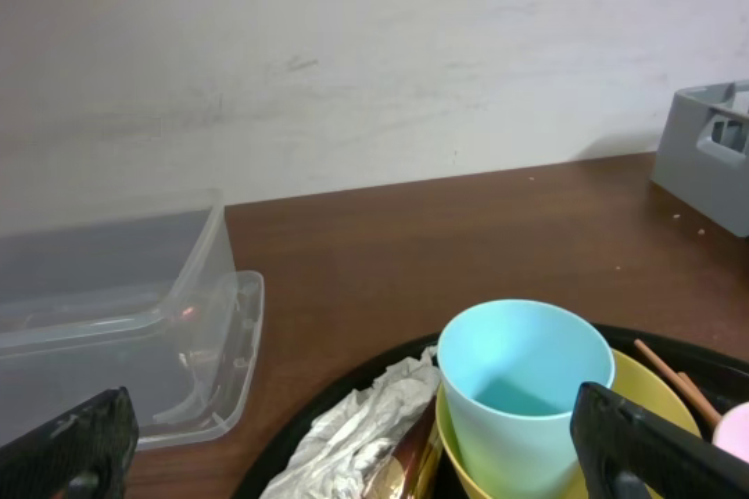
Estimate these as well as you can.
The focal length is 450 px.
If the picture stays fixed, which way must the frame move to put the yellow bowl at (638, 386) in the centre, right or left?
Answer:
right
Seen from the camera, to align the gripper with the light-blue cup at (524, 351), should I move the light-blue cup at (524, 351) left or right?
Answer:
left
